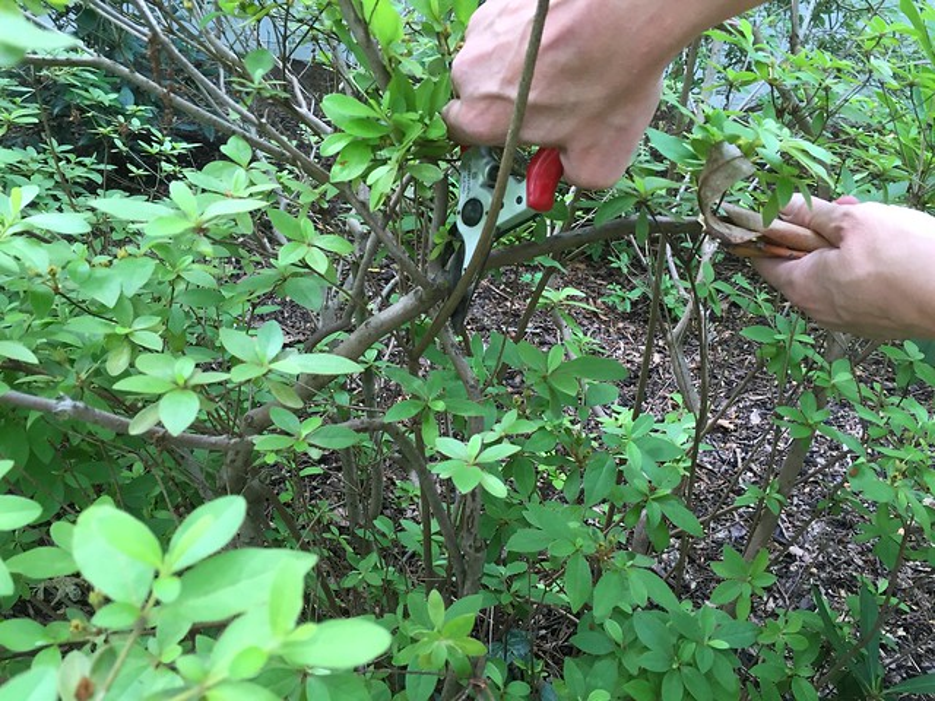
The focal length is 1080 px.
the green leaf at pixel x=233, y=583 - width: 1.9 centimeters
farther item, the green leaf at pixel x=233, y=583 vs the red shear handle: The red shear handle
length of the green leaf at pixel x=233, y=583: 4.5 centimeters
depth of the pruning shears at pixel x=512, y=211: 54.1 centimeters
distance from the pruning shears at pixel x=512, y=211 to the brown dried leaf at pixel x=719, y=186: 10.2 centimeters
